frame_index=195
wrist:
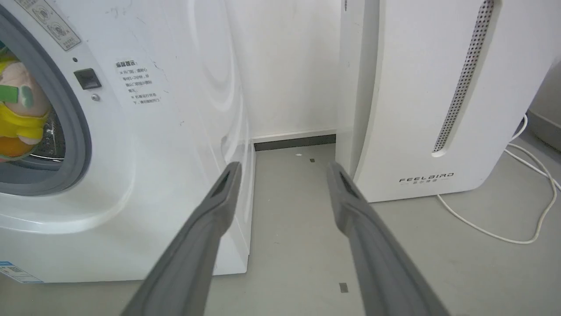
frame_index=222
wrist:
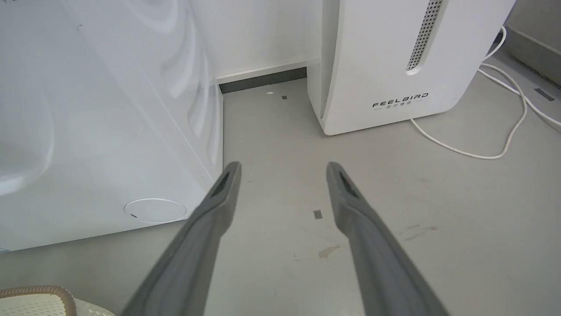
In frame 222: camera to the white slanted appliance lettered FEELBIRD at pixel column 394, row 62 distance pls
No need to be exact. I'd estimate 44 cm.
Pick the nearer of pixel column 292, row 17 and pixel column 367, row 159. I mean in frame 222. It's pixel column 367, row 159.
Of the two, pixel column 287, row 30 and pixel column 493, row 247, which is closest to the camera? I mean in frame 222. That would be pixel column 493, row 247.
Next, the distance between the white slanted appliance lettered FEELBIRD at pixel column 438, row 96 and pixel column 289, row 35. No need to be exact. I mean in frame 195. About 46 cm, straight-line.
